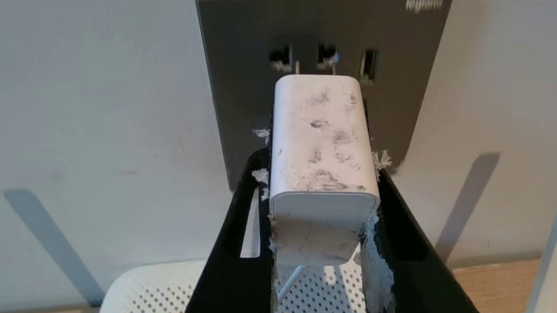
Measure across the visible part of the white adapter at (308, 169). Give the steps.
Actual size: about 2.8 cm
Endpoints: (271, 169), (374, 169)
Size in the image = 374 - 271 = 103 px
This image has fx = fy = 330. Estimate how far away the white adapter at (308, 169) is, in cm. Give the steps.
Depth = focal length * actual size / size in the image = 330 * 2.8 / 103 = 9.0 cm
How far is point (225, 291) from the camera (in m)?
0.072
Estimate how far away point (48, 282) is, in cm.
20.7
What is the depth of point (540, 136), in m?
0.158
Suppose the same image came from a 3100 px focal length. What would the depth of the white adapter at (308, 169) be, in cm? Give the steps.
Depth = focal length * actual size / size in the image = 3100 * 2.8 / 103 = 84.3 cm
